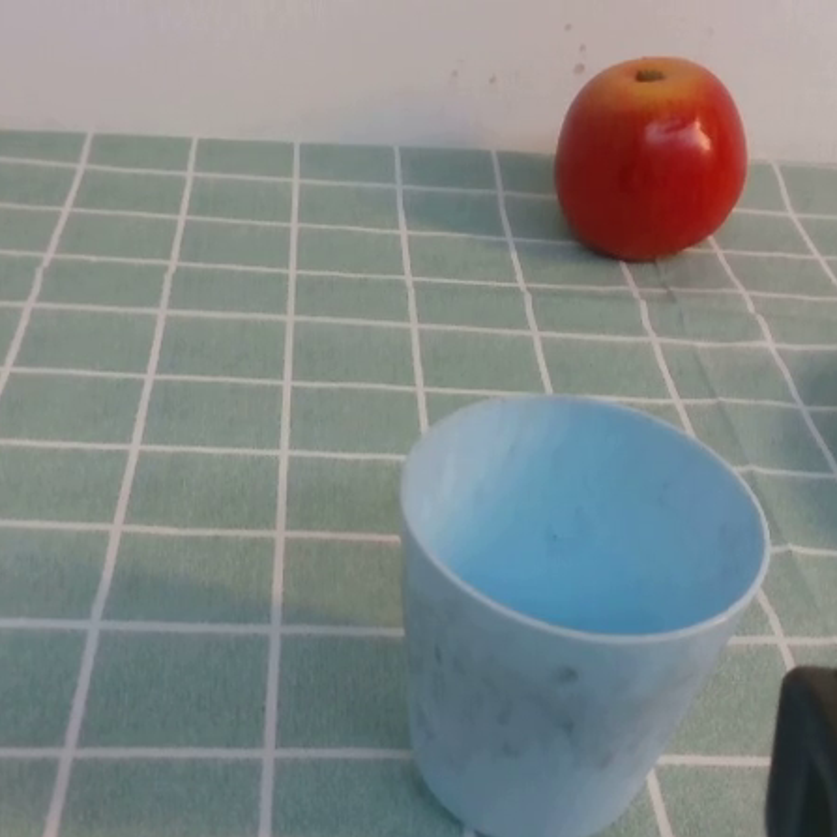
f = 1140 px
Input: For my lab report, what is the width of the apple seen at 652,154?
A) 3.1 inches
B) 2.1 inches
Output: A)
Input: how wide is the cup seen at 577,607, more than 5 inches?
A) No
B) Yes
Output: A)
Input: I need the length of the cup seen at 577,607.
A) 1.6 inches
B) 2.5 inches
C) 4.0 inches
D) 6.2 inches
Output: C)
